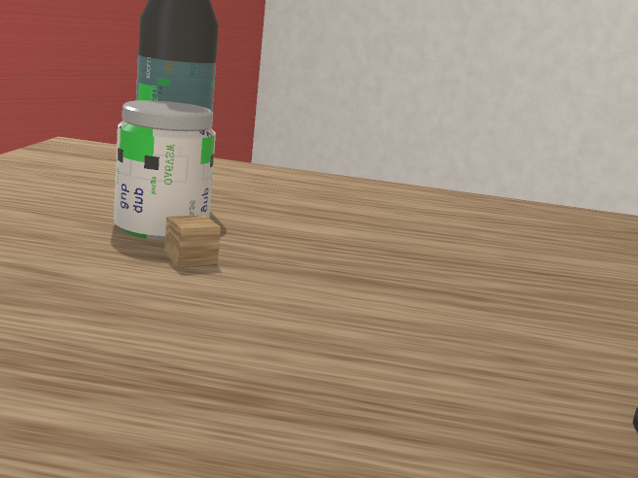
> Distance from camera to the jar located at column 162, row 165: does it exceed 70 inches?
no
> What distance separates the spot at column 32, row 193 from the camera in inches? Say it as you would aloud.
thirty-two inches
> In three-dimensional space, how far apart are the jar located at column 162, row 165 and the block located at column 192, row 241 in inches? Say it as you would aloud.
three inches
